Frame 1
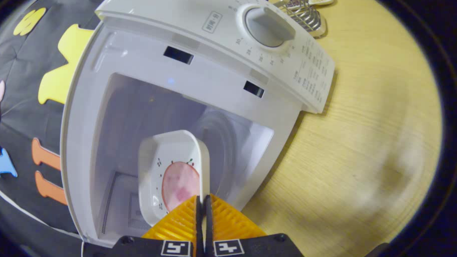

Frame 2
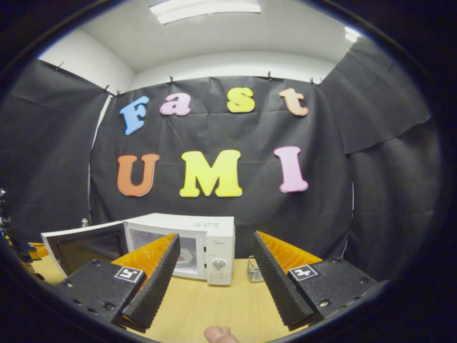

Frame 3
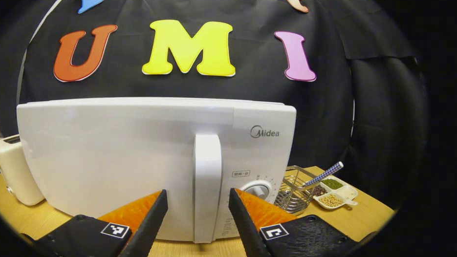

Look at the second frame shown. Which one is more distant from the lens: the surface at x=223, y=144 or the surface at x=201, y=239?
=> The surface at x=223, y=144.
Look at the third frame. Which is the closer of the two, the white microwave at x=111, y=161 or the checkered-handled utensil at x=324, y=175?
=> The white microwave.
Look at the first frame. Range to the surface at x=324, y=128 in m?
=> Roughly 0.178 m.
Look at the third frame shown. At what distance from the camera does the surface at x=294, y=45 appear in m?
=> Roughly 0.564 m.
